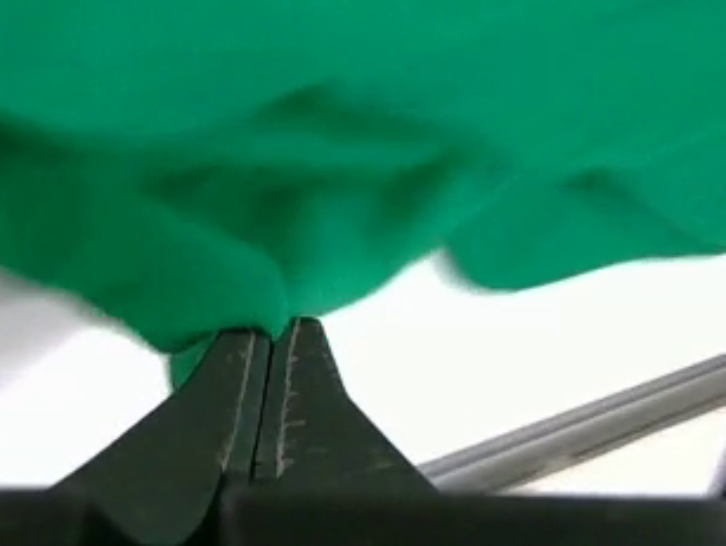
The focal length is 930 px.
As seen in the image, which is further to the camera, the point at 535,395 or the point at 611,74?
the point at 535,395

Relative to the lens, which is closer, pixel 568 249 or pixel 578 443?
pixel 568 249

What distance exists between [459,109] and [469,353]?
0.112 m

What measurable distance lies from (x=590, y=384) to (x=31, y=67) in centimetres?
30.2

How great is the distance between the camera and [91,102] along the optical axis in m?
0.205

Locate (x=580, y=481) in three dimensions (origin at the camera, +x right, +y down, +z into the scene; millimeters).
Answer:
(104, 99, 456)

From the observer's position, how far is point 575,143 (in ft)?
1.020

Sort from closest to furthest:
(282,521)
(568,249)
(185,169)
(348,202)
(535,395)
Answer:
(282,521)
(185,169)
(348,202)
(568,249)
(535,395)

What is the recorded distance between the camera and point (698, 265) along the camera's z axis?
17.16 inches

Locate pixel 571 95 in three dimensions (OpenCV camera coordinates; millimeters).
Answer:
(67, -58, 304)

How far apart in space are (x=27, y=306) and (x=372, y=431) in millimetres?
162

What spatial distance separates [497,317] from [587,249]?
0.043m

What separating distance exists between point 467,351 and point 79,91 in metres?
0.198

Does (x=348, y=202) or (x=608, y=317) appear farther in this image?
(x=608, y=317)

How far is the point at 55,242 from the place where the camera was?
0.698ft

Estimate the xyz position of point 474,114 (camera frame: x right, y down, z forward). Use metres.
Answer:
(0.034, -0.049, 0.284)

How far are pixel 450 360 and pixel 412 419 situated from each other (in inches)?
1.05

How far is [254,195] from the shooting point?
25.0 cm

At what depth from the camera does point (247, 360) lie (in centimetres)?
11.8

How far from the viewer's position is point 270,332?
0.134 m

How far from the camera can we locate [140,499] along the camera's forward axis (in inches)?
2.97

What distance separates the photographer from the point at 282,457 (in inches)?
3.48

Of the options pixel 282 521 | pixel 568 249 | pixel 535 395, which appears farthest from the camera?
pixel 535 395
